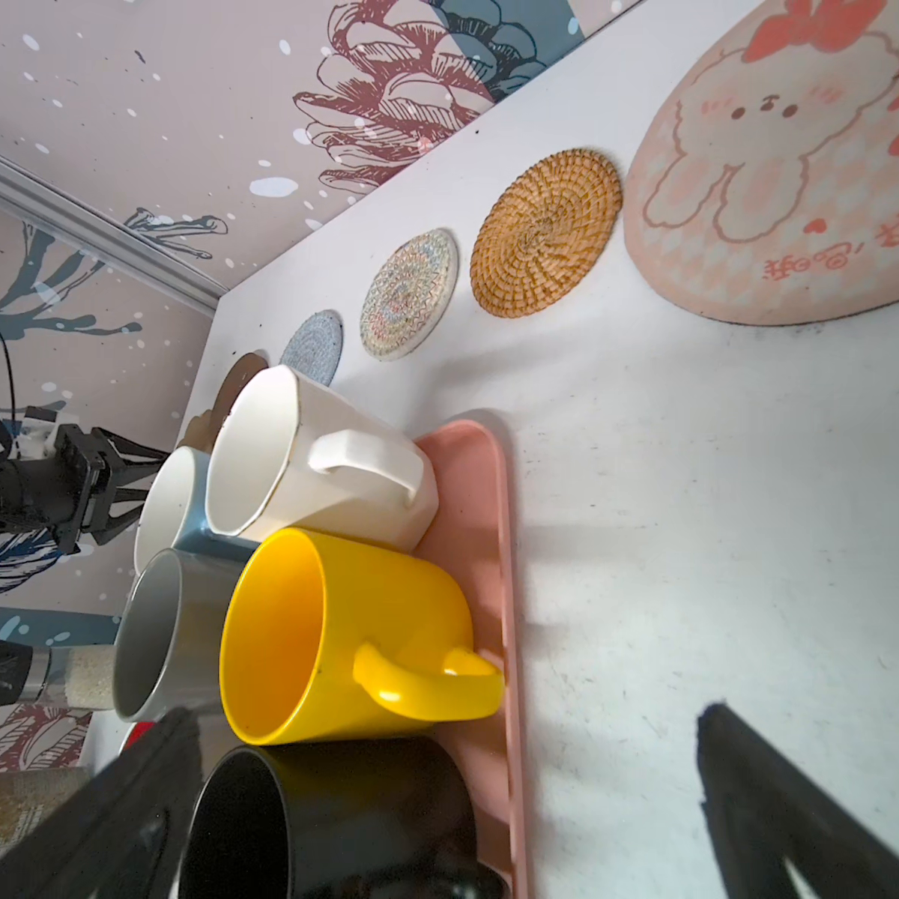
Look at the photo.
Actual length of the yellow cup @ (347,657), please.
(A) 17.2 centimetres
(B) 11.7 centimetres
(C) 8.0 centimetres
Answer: (B) 11.7 centimetres
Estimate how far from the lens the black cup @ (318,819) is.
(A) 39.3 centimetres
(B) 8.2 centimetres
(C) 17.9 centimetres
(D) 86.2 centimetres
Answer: (C) 17.9 centimetres
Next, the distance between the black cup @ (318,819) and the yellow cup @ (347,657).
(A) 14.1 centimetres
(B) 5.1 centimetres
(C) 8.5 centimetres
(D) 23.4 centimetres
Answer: (B) 5.1 centimetres
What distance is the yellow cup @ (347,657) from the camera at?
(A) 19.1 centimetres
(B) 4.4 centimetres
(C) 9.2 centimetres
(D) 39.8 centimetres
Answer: (A) 19.1 centimetres
